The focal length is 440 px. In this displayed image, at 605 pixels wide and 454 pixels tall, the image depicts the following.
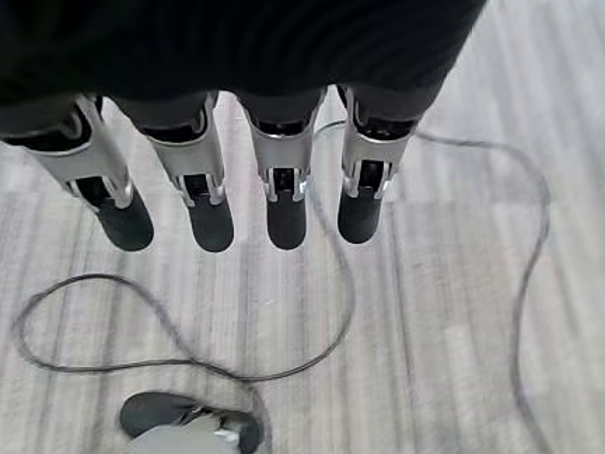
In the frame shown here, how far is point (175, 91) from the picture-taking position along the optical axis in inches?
2.67

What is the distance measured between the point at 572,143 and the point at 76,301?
0.821 meters

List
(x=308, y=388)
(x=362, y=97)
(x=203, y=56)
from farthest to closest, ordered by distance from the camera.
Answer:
(x=308, y=388) > (x=362, y=97) > (x=203, y=56)

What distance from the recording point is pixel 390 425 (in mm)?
605

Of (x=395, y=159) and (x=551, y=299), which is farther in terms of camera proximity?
(x=551, y=299)

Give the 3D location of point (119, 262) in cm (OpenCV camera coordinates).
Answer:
(-26.8, 5.3, 66.3)

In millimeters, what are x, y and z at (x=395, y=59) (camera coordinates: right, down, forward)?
(14, -25, 65)

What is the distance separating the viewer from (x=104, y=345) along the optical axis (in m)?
0.632

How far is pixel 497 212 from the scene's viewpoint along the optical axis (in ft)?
2.275

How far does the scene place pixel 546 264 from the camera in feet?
2.178

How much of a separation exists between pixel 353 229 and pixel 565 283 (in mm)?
630

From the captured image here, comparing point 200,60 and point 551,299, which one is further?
point 551,299

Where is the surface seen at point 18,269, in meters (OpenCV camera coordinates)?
(-0.406, 0.062, 0.658)

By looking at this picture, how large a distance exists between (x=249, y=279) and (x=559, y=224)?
1.620 feet

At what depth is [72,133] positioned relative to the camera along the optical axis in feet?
0.329

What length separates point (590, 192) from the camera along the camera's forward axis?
2.306 ft

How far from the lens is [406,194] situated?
70.0 cm

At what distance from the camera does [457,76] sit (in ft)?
2.544

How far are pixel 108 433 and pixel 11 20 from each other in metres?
0.666

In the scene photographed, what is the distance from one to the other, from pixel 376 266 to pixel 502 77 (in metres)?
0.419

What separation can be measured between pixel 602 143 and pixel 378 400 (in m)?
0.571

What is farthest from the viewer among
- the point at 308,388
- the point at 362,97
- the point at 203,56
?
the point at 308,388

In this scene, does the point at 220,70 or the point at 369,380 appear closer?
the point at 220,70
